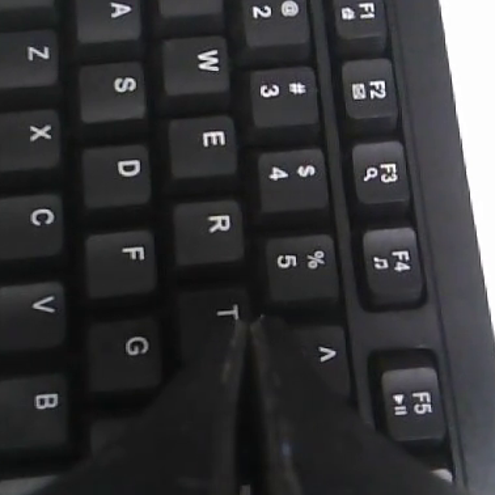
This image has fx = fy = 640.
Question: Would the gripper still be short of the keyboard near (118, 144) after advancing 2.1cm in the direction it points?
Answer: Yes.

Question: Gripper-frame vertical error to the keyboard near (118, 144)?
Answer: Up 4.0cm.

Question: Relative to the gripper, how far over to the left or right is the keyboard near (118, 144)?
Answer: Left 2.7cm.

